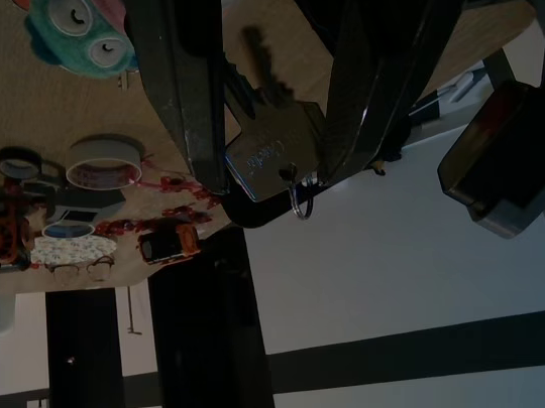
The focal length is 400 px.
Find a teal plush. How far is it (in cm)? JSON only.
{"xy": [74, 38], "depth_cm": 23.3}
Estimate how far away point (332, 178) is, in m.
0.102
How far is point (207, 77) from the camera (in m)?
0.068
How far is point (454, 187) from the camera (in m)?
0.137
